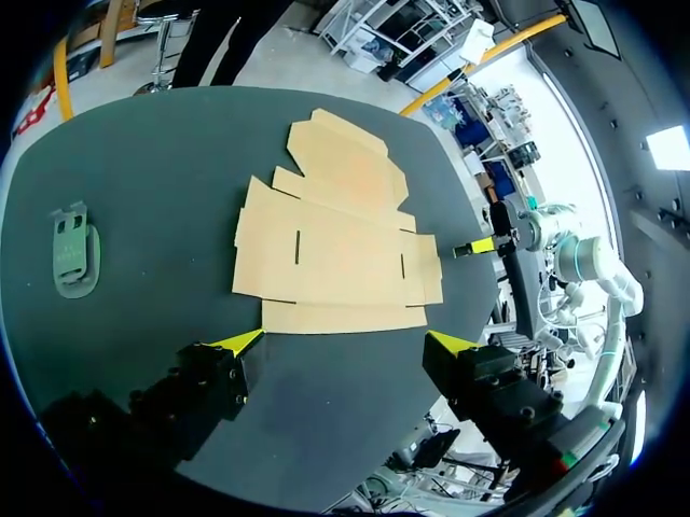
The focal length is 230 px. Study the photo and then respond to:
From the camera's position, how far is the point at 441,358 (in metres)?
0.08

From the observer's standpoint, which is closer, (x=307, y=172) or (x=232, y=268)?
(x=232, y=268)

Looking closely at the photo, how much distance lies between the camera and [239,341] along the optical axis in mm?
85

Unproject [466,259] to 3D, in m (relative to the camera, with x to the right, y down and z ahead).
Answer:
(0.325, 0.018, 0.560)

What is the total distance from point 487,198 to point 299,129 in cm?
422.7

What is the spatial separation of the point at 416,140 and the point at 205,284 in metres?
0.64

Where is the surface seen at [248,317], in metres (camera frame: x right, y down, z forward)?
(-0.106, 0.070, 0.222)

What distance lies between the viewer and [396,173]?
0.46 metres

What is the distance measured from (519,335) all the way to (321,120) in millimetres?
2176

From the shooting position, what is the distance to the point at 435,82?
3004 mm

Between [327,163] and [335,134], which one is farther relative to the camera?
[335,134]

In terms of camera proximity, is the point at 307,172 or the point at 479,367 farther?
the point at 307,172

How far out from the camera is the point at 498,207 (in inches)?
15.91

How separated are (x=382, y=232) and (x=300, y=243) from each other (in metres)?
0.15

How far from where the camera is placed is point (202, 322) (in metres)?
0.19

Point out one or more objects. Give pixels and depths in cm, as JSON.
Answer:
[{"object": "flat box", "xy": [329, 242], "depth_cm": 30.8}]

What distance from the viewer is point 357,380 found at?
274 mm

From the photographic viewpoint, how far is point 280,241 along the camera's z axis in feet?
0.87
